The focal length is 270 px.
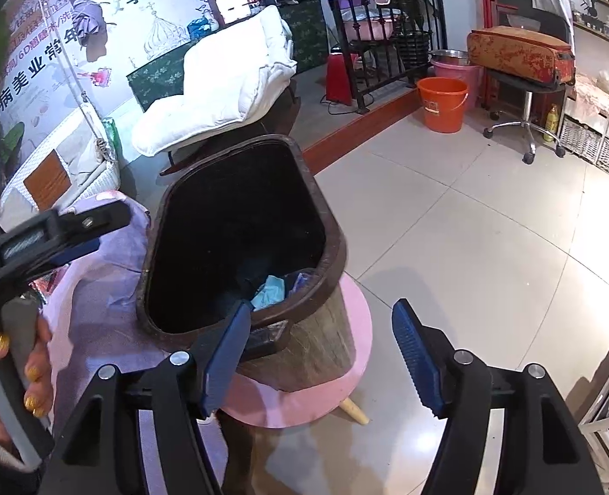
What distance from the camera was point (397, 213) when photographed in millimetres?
981

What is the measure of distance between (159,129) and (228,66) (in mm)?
679

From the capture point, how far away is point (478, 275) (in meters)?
0.73

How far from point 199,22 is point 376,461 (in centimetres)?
297.9

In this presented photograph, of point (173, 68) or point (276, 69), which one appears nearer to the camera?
point (276, 69)

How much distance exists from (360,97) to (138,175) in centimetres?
169.1

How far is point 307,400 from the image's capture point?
1.339 feet

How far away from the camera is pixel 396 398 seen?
59.7 cm

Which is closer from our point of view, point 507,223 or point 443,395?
point 443,395

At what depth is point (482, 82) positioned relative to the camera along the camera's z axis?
1.19m

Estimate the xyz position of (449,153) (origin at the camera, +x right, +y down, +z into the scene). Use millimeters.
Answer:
(703, -458, 1122)

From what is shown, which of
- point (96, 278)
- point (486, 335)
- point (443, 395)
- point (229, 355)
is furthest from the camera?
point (486, 335)

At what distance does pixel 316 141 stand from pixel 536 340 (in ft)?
3.98

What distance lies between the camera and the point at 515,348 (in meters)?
0.55

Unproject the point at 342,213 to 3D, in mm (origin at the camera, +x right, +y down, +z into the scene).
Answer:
(151, -134, 1059)

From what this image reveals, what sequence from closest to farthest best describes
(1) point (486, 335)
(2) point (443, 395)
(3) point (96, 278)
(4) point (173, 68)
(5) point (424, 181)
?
(2) point (443, 395) < (3) point (96, 278) < (1) point (486, 335) < (5) point (424, 181) < (4) point (173, 68)

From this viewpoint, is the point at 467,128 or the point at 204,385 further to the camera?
the point at 467,128

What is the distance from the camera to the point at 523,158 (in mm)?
951

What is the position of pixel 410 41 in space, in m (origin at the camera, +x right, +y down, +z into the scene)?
(0.635, -1.274, 1.214)

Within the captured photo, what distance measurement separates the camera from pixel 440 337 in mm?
82

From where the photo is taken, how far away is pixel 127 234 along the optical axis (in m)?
0.31

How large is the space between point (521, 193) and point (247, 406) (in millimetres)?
1212

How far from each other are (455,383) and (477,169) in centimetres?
125.8
